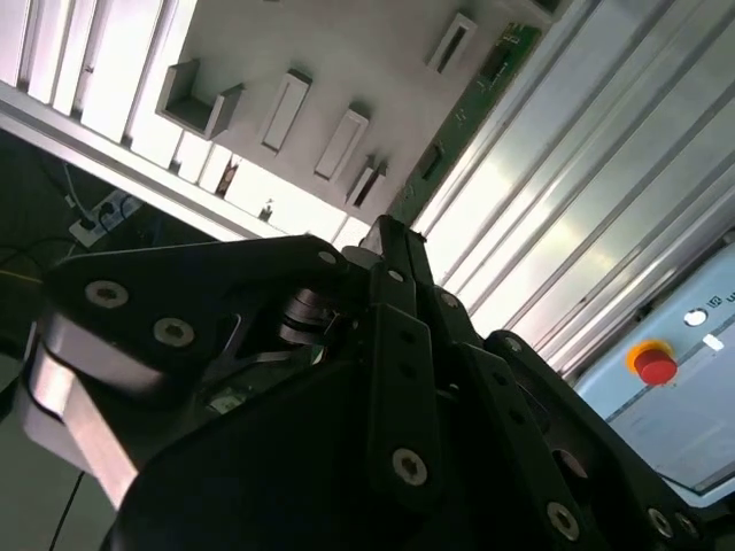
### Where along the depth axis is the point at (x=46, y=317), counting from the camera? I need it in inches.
3

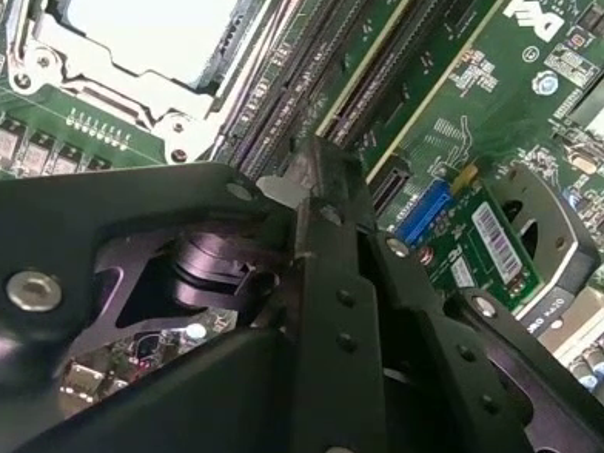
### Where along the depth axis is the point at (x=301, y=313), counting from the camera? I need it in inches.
3

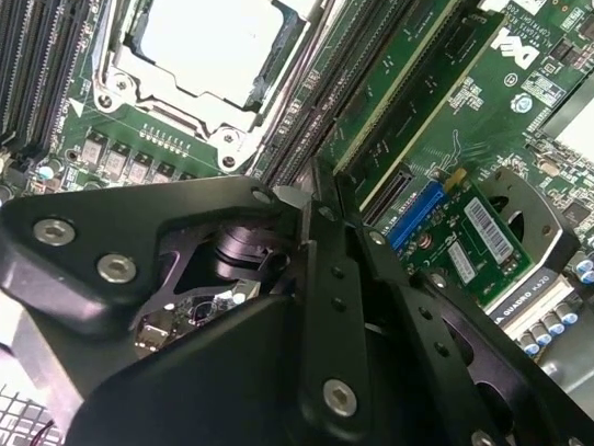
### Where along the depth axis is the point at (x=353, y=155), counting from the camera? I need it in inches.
7

